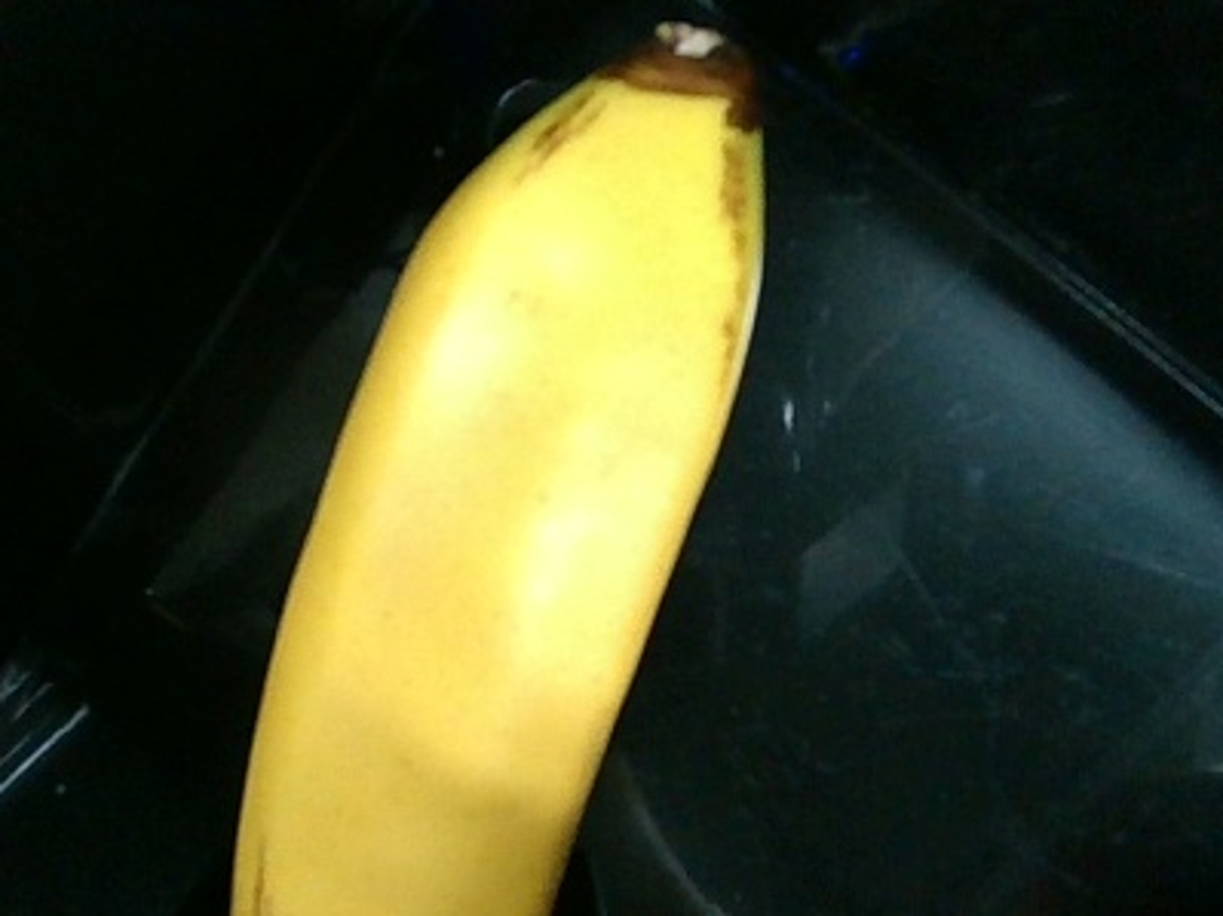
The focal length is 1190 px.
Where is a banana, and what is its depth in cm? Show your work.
Pixel: (553, 375)
Opposite edges: (295, 578), (632, 672)
Span in the image = √((632 - 295)² + (672 - 578)²) = 350 px
True span ≈ 3.7 cm
Depth = focal length · true span / span in the image = 1190 · 3.7 / 350 = 12.6 cm
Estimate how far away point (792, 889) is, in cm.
18.3
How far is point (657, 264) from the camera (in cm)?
11.5
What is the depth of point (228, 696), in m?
0.193
